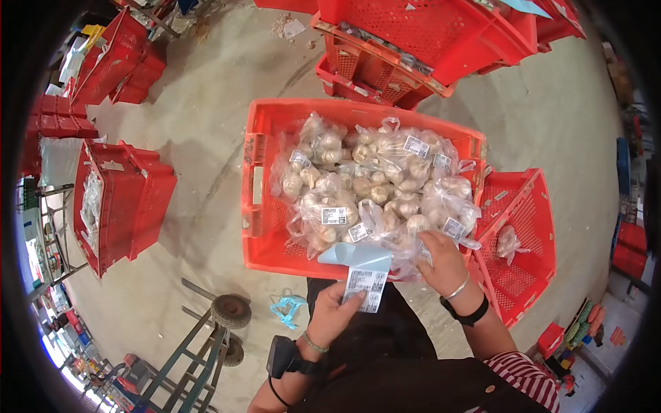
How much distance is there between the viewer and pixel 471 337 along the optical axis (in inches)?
11.05

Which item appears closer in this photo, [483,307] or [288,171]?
[483,307]

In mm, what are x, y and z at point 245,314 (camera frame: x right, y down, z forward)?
(-531, 604, 1011)

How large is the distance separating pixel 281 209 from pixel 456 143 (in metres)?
0.565

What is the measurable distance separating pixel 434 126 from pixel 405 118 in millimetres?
84

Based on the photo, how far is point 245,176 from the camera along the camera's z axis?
1.461 feet

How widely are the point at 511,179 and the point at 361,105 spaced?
2.245ft

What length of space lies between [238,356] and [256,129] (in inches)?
55.24

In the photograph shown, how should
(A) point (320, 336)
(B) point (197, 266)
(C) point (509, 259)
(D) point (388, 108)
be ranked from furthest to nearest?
(B) point (197, 266) > (C) point (509, 259) > (D) point (388, 108) > (A) point (320, 336)

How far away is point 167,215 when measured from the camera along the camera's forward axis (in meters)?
0.966

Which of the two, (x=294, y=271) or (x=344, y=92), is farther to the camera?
(x=344, y=92)

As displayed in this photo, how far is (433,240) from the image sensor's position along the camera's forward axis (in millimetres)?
345

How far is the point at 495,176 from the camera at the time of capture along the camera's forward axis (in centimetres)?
72.6

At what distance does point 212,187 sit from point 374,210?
94.2 centimetres

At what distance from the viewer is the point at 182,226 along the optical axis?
993 mm

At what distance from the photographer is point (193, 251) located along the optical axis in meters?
1.051

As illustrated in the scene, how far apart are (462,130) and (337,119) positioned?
0.340m

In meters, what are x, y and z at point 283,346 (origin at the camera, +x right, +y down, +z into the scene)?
(-0.080, 0.200, 0.251)

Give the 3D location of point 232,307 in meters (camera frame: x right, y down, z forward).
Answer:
(-0.611, 0.573, 1.008)

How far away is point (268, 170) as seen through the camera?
1.591 feet

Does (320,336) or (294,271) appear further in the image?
(294,271)

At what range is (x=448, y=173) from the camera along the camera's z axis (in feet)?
1.758

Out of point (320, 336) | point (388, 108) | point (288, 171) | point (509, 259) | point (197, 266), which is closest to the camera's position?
point (320, 336)
